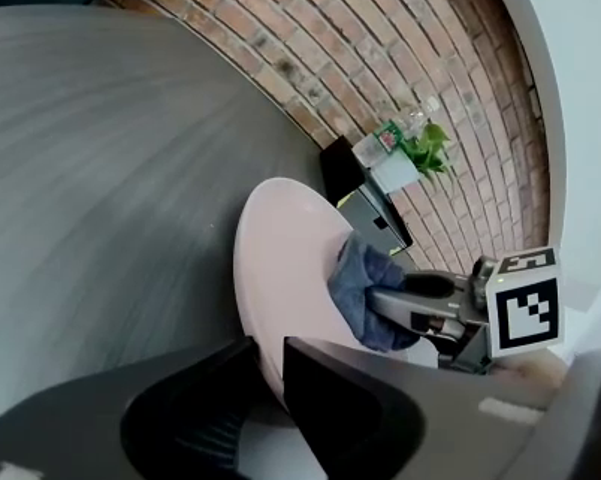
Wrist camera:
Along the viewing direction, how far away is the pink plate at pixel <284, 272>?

about 18.6 cm

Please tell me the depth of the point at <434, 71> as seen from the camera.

about 48.2 cm

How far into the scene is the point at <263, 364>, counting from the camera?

about 10.7 cm

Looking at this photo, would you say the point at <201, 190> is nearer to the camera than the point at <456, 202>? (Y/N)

Y

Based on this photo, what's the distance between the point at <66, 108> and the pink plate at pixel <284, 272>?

about 21.2 cm

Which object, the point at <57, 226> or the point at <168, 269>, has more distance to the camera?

the point at <168, 269>

